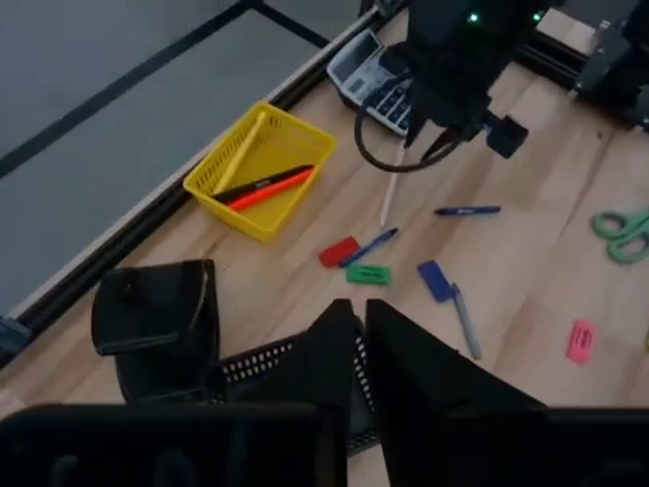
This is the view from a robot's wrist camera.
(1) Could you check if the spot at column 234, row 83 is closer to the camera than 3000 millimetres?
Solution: yes
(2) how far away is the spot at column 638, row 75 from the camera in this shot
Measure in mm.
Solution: around 626 millimetres
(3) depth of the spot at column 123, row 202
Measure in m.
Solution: around 1.457 metres
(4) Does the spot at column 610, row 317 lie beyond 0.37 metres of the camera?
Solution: yes
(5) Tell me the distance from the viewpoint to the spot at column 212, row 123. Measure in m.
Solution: around 1.659 metres
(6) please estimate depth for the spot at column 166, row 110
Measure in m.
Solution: around 1.666 metres
